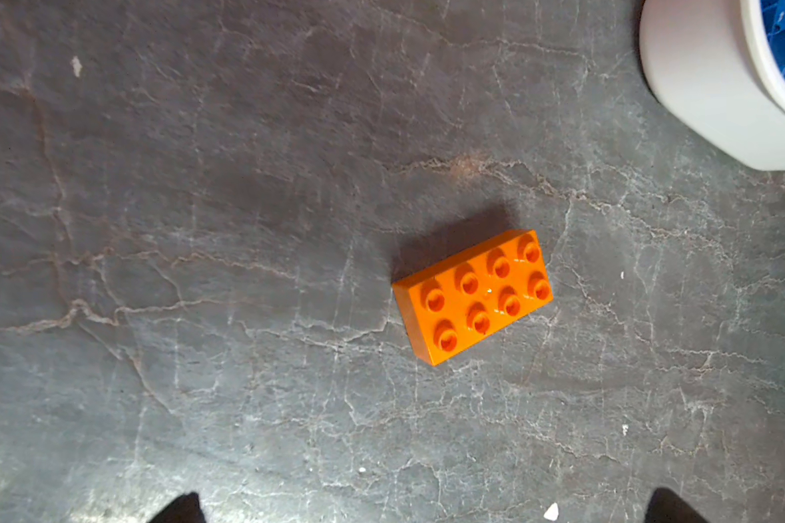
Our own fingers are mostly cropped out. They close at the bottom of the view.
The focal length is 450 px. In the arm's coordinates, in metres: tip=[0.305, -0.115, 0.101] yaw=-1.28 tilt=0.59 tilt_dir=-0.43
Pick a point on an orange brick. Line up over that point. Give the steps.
Orange brick: pixel (472, 296)
Going straight down, the gripper lands at: (322, 390)
Gap right in the picture ≈ 0.056 m
Gap up in the picture ≈ 0.036 m
Picture right, in the arm's axes = (cos(yaw), sin(yaw)) = (cos(-1.28), sin(-1.28)) = (0.287, -0.958)
Picture up, in the arm's axes = (-sin(yaw), cos(yaw)) = (0.958, 0.287)
Move = gap right × picture right + gap up × picture up = 0.056 × (0.287, -0.958) + 0.036 × (0.958, 0.287) = (0.051, -0.043) m
New position = tip + move = (0.305, -0.115) + (0.051, -0.043) = (0.356, -0.158) m
Distance to move = √(0.051² + (-0.043)²) = 0.067 m
Lined up already (within 0.02 m)? 0.067 ≥ 0.02, so no
